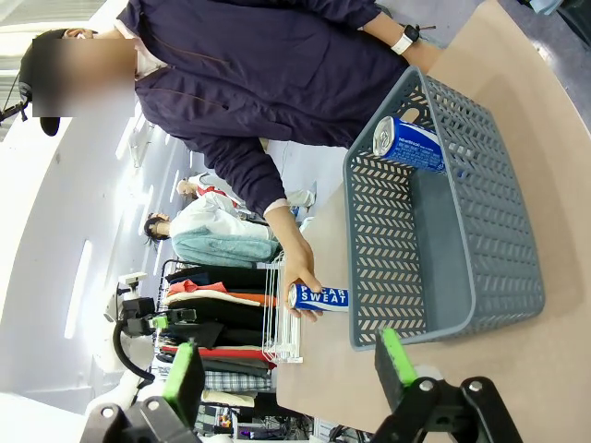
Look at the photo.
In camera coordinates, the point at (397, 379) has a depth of 10.5 cm.
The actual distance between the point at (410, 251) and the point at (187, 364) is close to 49.5 cm.
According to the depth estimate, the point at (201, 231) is 192.8 cm from the camera.
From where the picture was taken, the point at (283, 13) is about 53.3 cm away.
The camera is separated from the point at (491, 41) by 43.6 cm.
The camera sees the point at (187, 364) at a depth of 11.6 cm.
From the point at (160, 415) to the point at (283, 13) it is 64.2 cm.
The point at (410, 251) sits 54.8 cm from the camera.
